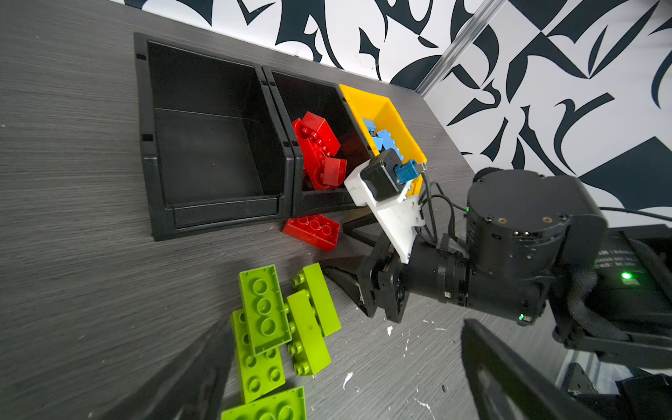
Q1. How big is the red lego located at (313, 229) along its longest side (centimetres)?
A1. 6.3 centimetres

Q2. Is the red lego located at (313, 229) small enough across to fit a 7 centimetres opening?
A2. Yes

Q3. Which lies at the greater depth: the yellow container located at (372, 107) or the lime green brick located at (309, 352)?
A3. The yellow container

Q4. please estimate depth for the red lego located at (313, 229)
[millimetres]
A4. 280 millimetres

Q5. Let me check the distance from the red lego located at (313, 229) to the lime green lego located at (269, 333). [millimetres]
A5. 113 millimetres

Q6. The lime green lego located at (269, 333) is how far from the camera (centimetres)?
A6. 19.7 centimetres

